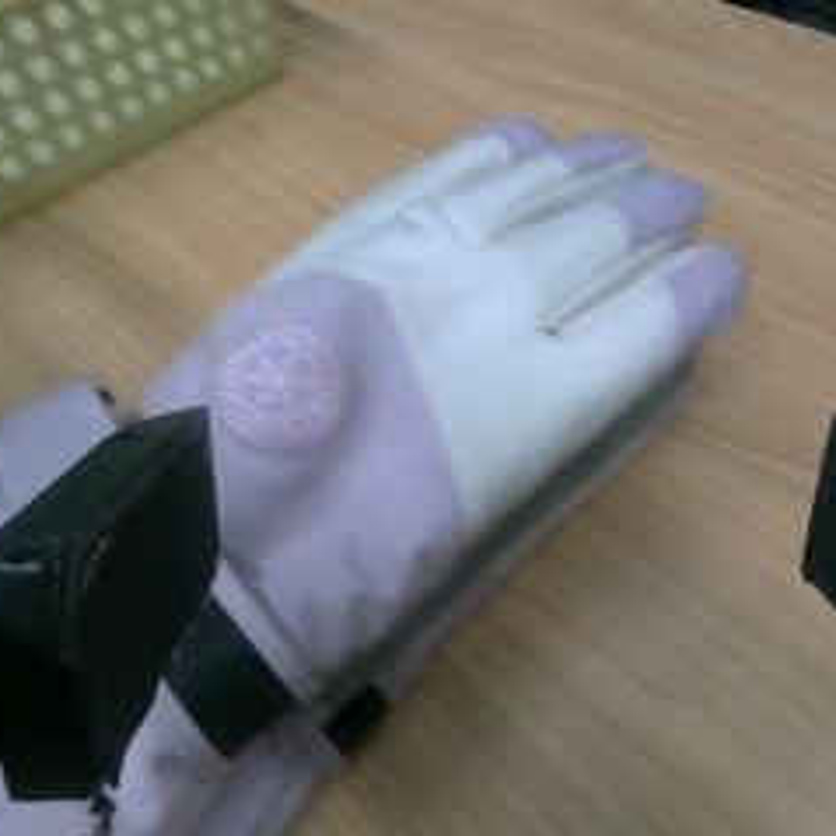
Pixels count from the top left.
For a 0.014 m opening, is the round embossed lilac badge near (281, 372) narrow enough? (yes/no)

no

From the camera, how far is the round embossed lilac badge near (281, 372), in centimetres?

16.5 cm

